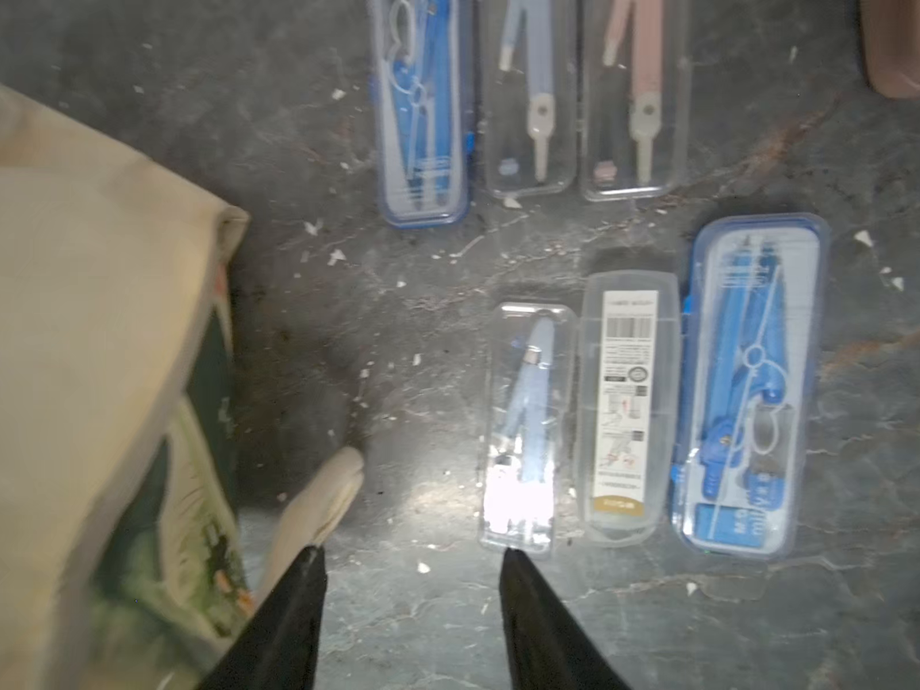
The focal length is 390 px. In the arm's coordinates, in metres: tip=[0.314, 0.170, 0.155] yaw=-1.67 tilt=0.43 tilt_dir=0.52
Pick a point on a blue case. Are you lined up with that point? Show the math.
Blue case: at (751, 383)
Where the gripper would land: (484, 405)
Error right in the picture ≈ 0.130 m
Error up in the picture ≈ 0.023 m
Picture right, in the arm's axes = (cos(yaw), sin(yaw)) = (cos(-1.67), sin(-1.67)) = (-0.099, -0.995)
Picture up, in the arm's axes = (-sin(yaw), cos(yaw)) = (0.995, -0.099)
Move = error right × picture right + error up × picture up = 0.130 × (-0.099, -0.995) + 0.023 × (0.995, -0.099) = (0.010, -0.132) m
Goal = tip + move = (0.314, 0.170) + (0.010, -0.132) = (0.324, 0.038) m
Length of the move = √(0.010² + (-0.132)²) = 0.132 m
Lined up (within 0.02 m)? 0.132 ≥ 0.02, so no
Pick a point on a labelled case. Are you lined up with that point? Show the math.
Labelled case: at (629, 406)
Where the gripper would land: (484, 405)
Error right in the picture ≈ 0.079 m
Error up in the picture ≈ 0.007 m
Picture right, in the arm's axes = (cos(yaw), sin(yaw)) = (cos(-1.67), sin(-1.67)) = (-0.099, -0.995)
Picture up, in the arm's axes = (-sin(yaw), cos(yaw)) = (0.995, -0.099)
Move = error right × picture right + error up × picture up = 0.079 × (-0.099, -0.995) + 0.007 × (0.995, -0.099) = (-0.001, -0.079) m
Goal = tip + move = (0.314, 0.170) + (-0.001, -0.079) = (0.313, 0.091) m
Length of the move = √((-0.001)² + (-0.079)²) = 0.079 m
Lined up (within 0.02 m)? 0.079 ≥ 0.02, so no
